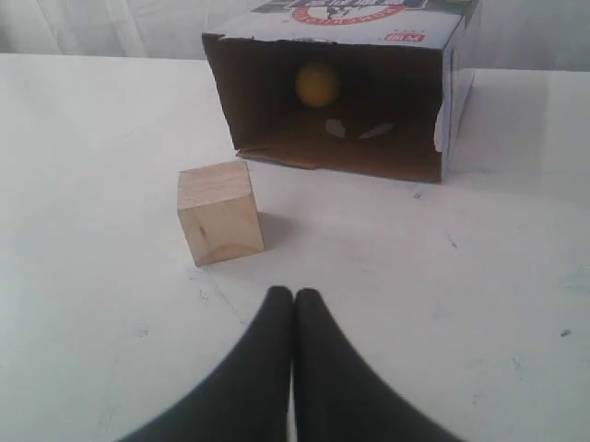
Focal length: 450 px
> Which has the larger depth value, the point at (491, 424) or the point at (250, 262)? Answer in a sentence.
The point at (250, 262) lies farther out.
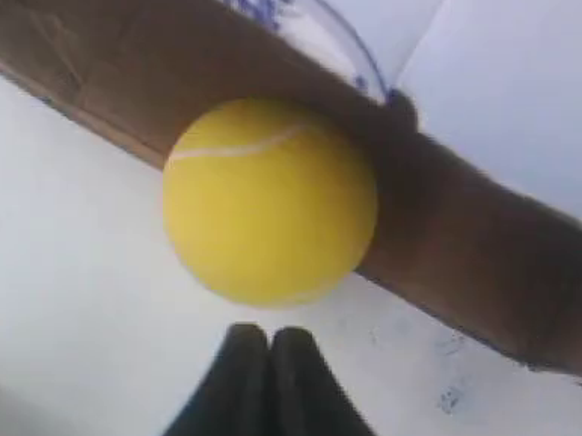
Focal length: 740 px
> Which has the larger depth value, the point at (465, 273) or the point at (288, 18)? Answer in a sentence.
The point at (465, 273) lies farther out.
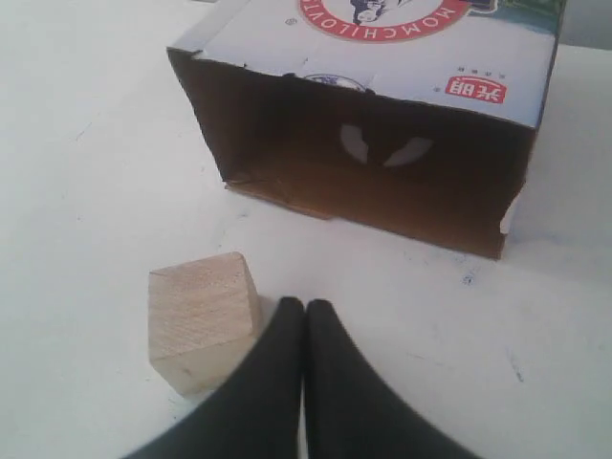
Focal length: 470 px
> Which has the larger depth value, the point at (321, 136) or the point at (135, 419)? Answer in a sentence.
The point at (321, 136) lies farther out.
